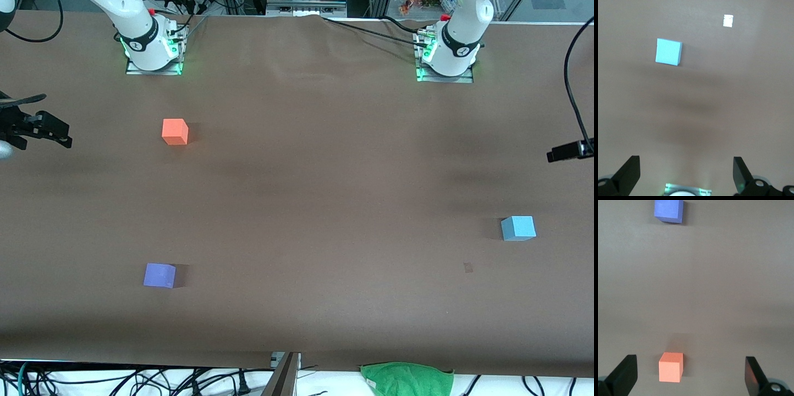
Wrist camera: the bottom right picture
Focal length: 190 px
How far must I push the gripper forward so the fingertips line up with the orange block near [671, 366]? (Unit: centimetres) Roughly 34.8 cm
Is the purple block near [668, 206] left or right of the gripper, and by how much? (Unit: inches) 3.0 in to the left
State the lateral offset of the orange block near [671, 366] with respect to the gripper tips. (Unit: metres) 0.084 m to the left
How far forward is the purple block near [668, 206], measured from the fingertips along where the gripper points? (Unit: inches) Roughly 12.5 in
